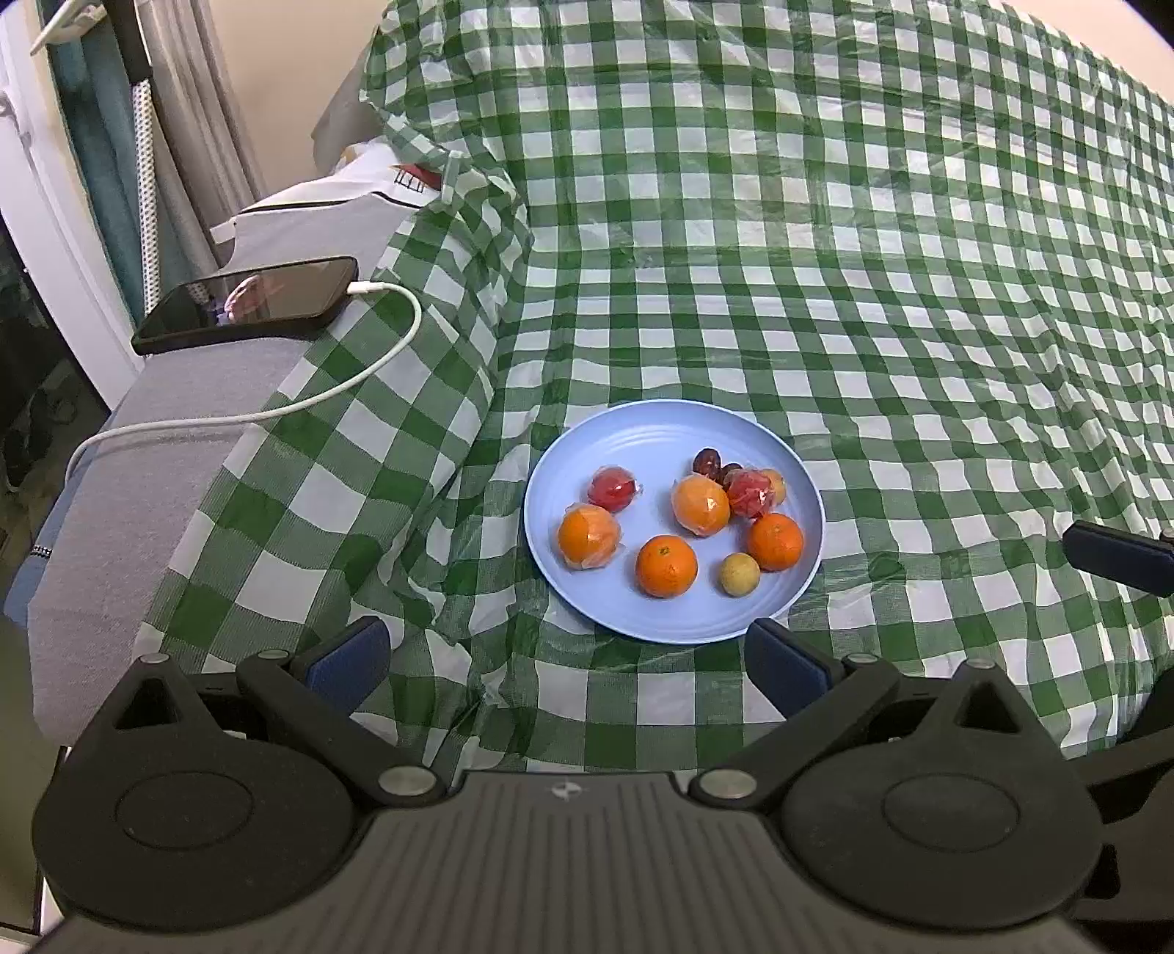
Seen from the camera, of the orange @ column 666, row 561 and the blue plate @ column 654, row 439 the further one is the blue plate.
Measured across, the orange @ column 666, row 561 comes to 37 millimeters.
The real-world distance between the orange @ column 666, row 561 and the red fruit @ column 613, row 488 is approximately 67 millimeters.
Of the red fruit @ column 613, row 488 and the green checked cloth @ column 886, row 230, the camera is farther from the green checked cloth.
